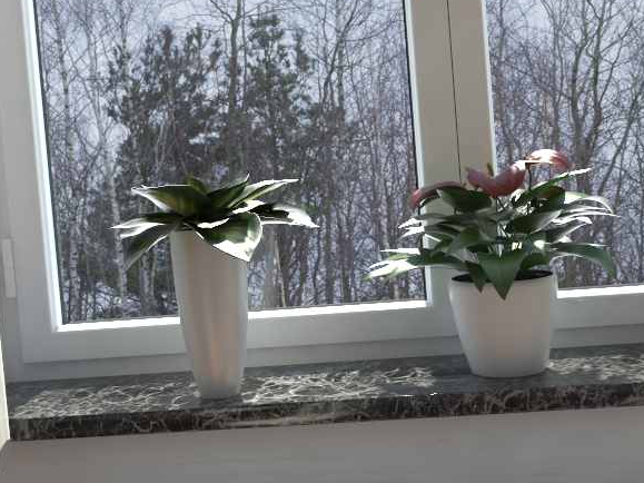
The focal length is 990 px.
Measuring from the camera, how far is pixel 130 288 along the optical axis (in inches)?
63.6

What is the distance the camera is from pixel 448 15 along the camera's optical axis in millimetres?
1520

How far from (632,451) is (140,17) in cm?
99

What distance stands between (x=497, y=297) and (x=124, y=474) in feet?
1.87

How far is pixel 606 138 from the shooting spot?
1.55 metres

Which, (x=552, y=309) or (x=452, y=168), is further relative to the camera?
(x=452, y=168)

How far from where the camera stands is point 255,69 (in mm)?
1575

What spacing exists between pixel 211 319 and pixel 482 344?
373 millimetres

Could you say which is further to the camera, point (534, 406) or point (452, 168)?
point (452, 168)

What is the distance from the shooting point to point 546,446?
52.6 inches

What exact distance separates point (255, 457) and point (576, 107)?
2.39 ft

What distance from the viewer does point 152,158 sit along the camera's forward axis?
5.24 ft

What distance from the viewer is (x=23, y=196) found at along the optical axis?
1575 millimetres

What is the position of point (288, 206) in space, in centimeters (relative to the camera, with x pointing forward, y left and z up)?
(142, 5, 5)

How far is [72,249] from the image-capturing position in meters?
1.62

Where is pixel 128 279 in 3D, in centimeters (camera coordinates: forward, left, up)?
(161, 32, -6)

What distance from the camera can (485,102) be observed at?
1518 mm

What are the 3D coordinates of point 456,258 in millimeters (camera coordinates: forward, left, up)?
(1390, -189, -24)

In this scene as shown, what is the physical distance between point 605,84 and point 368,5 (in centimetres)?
39

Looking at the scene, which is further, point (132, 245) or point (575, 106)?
point (575, 106)

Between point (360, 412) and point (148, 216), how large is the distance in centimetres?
39
